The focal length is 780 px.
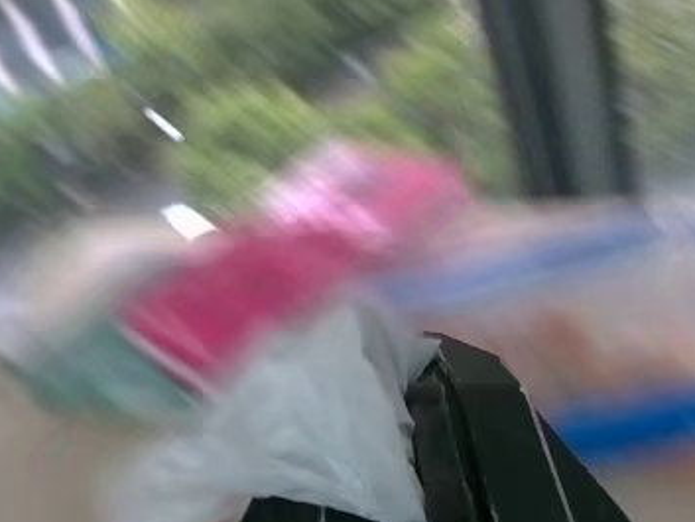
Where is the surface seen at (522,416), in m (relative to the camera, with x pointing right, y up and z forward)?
(0.016, -0.015, 0.072)

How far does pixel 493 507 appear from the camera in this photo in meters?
0.062

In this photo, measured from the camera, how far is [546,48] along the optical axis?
82.6 cm

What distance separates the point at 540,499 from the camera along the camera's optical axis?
0.209 ft

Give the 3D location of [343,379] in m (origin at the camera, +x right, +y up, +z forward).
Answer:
(0.000, -0.012, 0.076)

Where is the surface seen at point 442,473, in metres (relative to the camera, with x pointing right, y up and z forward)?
(0.008, -0.019, 0.068)

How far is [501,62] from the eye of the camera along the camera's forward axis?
82.5cm

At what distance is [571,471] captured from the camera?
0.220 feet

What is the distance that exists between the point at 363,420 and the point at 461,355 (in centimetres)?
1.7

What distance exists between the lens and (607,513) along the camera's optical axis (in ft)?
0.210

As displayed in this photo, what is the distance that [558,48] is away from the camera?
2.718 feet

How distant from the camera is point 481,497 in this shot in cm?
6.5

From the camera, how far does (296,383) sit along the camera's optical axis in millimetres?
78
